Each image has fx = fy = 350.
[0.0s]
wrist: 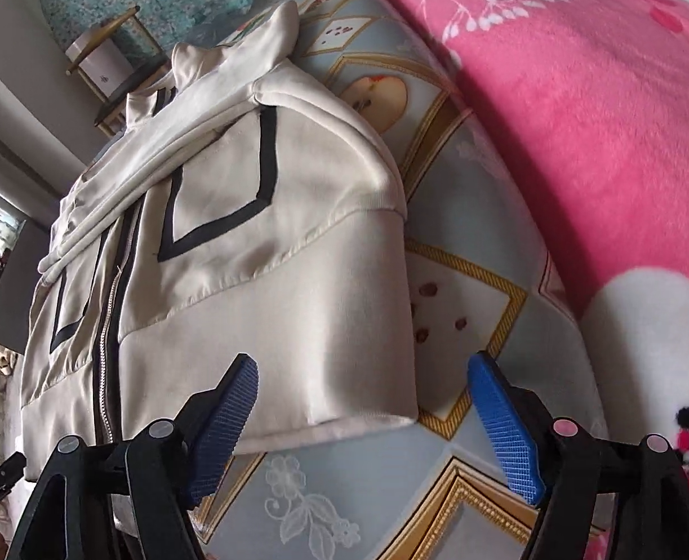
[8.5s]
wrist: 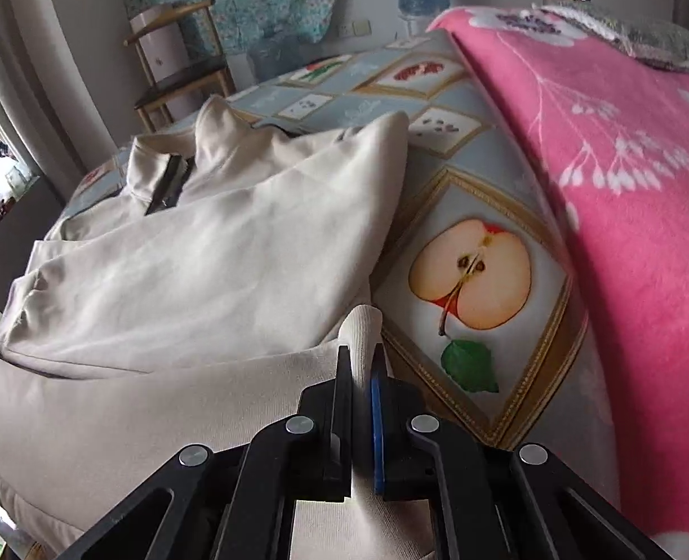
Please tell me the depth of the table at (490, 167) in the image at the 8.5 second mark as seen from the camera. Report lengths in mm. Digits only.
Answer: 215
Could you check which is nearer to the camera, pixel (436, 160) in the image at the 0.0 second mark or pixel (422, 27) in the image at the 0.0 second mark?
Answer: pixel (436, 160) in the image at the 0.0 second mark
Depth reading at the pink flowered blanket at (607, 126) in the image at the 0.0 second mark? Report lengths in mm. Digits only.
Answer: 129
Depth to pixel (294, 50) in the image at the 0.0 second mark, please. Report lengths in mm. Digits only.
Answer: 316
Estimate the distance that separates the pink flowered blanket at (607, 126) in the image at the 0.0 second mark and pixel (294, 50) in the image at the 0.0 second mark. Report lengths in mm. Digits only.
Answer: 318
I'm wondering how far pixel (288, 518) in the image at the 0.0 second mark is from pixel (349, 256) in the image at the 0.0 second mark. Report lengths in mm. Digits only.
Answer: 128
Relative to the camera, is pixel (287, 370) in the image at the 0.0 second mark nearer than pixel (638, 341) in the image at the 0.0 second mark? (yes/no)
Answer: No.
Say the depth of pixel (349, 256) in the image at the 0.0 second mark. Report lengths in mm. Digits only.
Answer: 146
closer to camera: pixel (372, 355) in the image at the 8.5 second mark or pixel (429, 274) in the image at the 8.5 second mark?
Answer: pixel (372, 355) in the image at the 8.5 second mark
